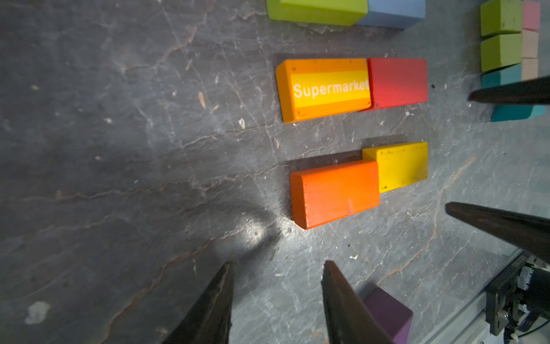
### Q: distance between pixel [376, 168] and pixel [277, 58]? Report lengths in centimeters.
approx. 9 cm

### Q: distance between pixel [71, 123] and pixel [136, 24]? Report lengths in centimeters.
approx. 5 cm

### Q: distance between pixel [372, 40] and pixel [479, 68]? Report lengths in centimeters.
approx. 17 cm

### Compute the depth of pixel [277, 58] in camera coordinates. Report lengths in centimeters.
approx. 11 cm

### the camera and pixel [376, 168] more than 28 cm apart?
no

### Give me the range from the camera to pixel [158, 213]. Report lengths in centimeters.
approx. 9 cm

### What's the depth of pixel [372, 40] in this frame? Report lengths in centimeters.
approx. 14 cm

